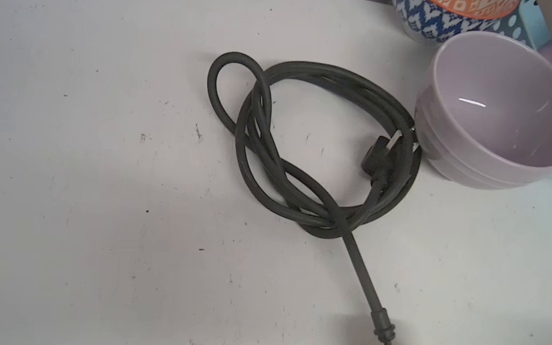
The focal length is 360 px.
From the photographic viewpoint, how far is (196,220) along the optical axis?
0.826 ft

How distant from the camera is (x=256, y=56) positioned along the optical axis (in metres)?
0.345

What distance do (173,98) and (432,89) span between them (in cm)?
20.0

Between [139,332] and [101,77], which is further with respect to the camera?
[101,77]

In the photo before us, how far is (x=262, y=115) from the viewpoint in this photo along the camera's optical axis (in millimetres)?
289

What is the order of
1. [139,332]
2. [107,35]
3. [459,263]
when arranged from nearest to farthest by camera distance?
[139,332]
[459,263]
[107,35]

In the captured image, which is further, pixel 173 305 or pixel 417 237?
pixel 417 237

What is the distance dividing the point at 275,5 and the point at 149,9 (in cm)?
12.7

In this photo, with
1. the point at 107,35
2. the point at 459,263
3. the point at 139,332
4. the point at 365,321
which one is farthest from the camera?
the point at 107,35

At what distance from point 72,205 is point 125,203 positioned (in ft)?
0.116

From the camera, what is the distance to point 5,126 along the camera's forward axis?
257 mm

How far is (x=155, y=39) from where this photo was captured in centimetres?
32.9

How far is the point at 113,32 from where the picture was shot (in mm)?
322

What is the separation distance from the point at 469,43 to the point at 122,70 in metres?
0.288

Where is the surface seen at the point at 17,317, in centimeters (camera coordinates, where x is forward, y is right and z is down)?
(19.6, -15.5, 8.2)

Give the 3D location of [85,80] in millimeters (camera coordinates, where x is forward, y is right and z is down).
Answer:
(291, -157, -70)

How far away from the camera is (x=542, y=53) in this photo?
0.331 meters

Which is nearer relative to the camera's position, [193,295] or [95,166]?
[193,295]

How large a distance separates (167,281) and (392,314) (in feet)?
0.506

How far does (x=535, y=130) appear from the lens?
308mm

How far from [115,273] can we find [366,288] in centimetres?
16.4

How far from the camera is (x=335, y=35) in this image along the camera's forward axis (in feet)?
1.261

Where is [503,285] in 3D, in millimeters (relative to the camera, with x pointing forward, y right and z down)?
(281, 170, 81)
